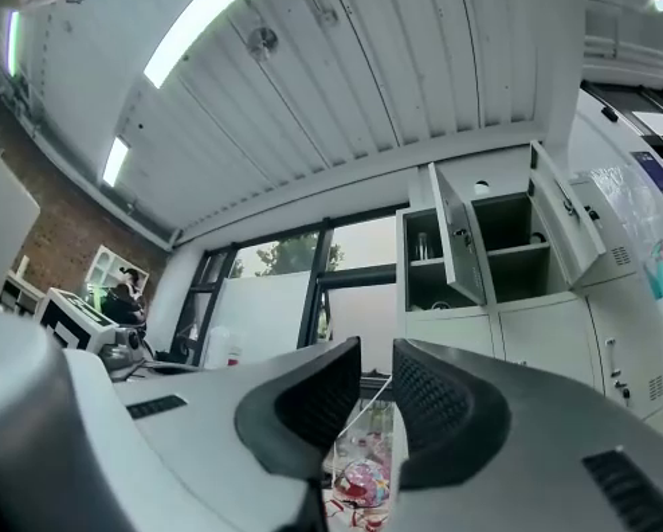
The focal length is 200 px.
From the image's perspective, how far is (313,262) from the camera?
6.504 feet

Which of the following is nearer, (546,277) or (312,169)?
(546,277)

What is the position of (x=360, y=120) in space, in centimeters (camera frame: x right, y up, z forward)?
(20.5, 122.1, 143.2)

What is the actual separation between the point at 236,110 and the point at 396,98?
56.60 inches

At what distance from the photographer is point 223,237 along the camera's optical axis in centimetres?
312.9

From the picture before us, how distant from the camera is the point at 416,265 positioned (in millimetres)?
757

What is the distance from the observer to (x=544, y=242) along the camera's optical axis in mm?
510

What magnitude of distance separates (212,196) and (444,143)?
9.845 ft

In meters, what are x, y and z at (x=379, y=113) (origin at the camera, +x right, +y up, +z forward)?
(0.351, 1.241, 1.342)

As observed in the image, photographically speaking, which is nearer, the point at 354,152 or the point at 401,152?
the point at 401,152

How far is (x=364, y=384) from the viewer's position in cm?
131.8

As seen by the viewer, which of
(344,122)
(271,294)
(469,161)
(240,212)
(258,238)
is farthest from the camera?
(258,238)

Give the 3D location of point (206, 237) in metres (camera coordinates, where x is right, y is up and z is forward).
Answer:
(-2.146, 0.431, 3.269)

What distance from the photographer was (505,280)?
0.767 meters

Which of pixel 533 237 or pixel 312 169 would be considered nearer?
pixel 533 237

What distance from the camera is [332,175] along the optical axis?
6.265ft

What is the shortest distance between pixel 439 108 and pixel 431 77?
0.268 metres

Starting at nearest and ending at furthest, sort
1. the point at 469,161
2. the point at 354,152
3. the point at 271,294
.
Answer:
the point at 469,161
the point at 354,152
the point at 271,294

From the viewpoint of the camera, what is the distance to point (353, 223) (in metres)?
2.087

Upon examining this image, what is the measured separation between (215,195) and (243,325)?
5.895 ft

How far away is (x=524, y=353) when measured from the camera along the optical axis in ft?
1.330

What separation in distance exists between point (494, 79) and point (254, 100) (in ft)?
6.515

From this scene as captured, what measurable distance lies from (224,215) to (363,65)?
105.67 inches
